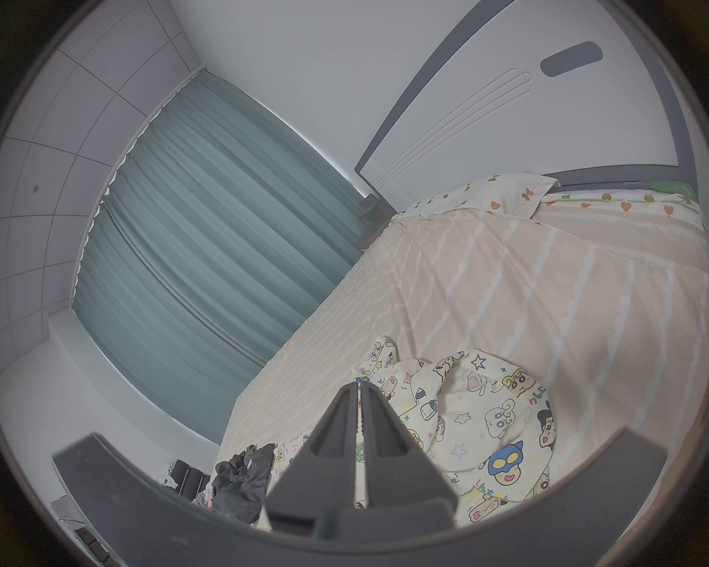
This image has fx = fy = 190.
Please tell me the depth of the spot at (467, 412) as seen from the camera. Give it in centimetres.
21.3 cm
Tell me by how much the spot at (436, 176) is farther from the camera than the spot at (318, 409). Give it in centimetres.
19.8 cm
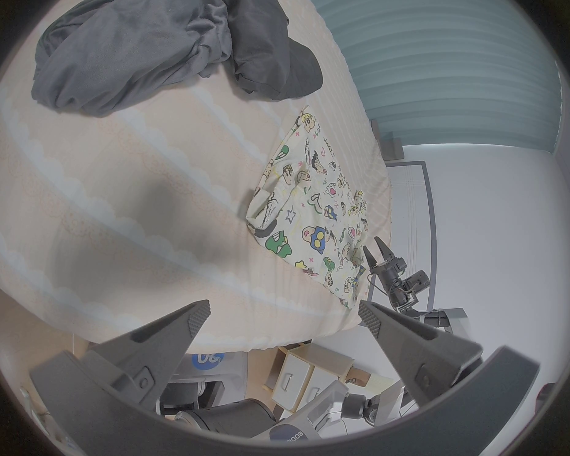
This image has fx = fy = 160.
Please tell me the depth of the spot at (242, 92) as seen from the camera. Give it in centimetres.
17.3 cm
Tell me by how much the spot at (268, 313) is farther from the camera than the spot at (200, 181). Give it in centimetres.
8.0 cm
